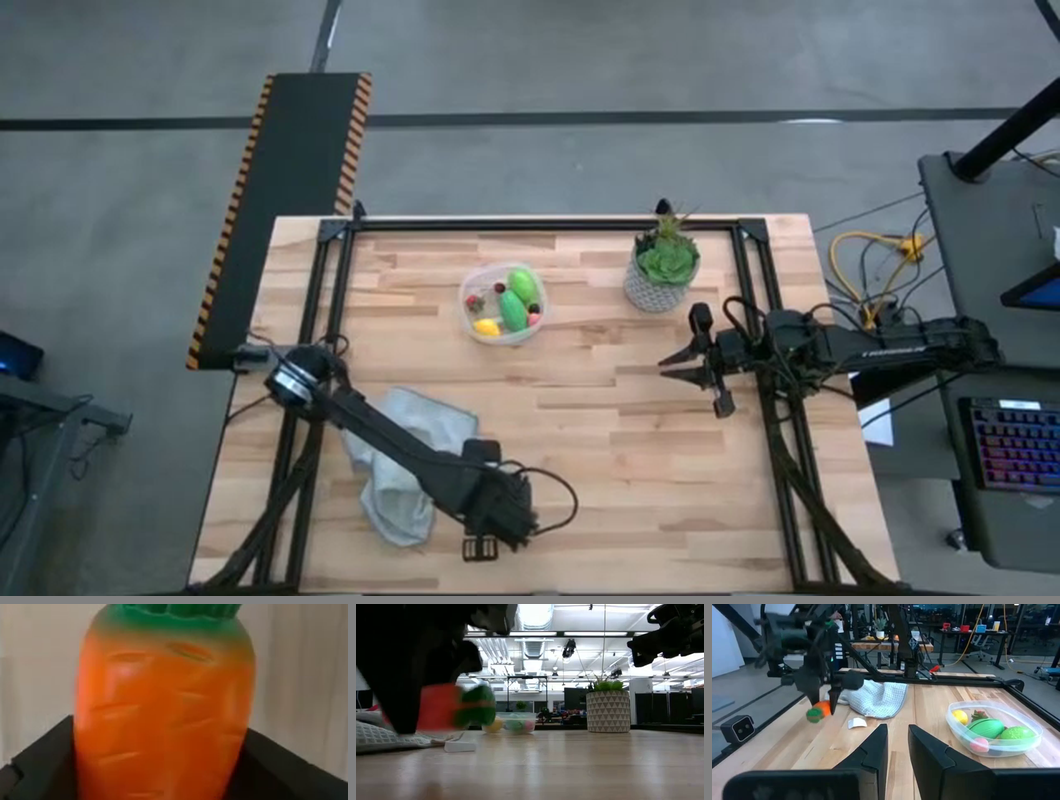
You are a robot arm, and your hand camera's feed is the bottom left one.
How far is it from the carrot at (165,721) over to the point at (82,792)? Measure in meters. about 0.027 m
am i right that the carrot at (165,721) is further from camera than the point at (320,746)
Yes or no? no
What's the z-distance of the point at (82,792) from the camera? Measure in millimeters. about 86 mm
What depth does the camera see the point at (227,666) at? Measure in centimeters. about 7.6 cm
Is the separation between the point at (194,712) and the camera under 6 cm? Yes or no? no
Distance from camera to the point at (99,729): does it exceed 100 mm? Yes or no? no
